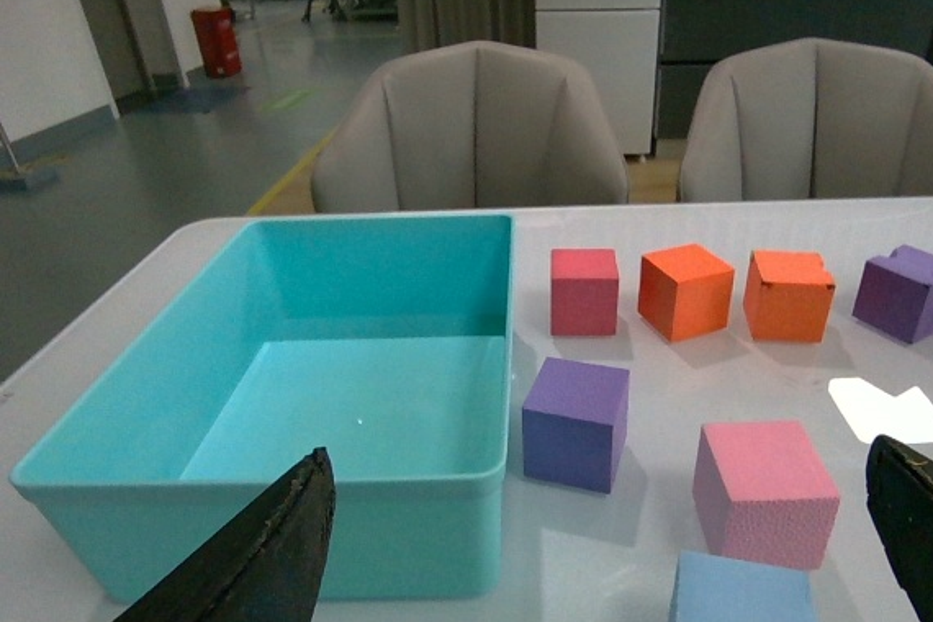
The along-axis distance from the fingertips to the block at 765,496 works out to 16.5 cm.
The lateral correction needed for the block at 765,496 is to the right.
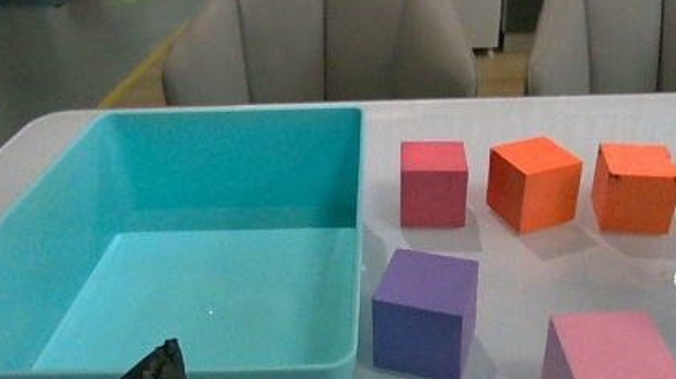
The along-axis distance from the fingertips to the block at 425,298 works out to 23.8 cm.
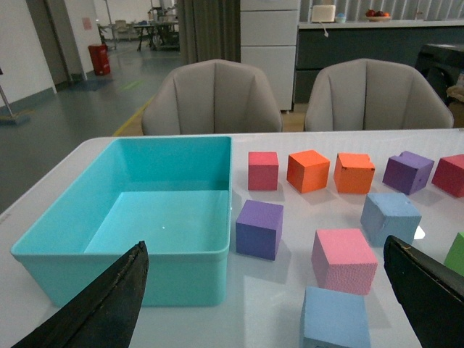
The along-axis distance from the fingertips to the block at 344,260 works out to 16.7 cm.
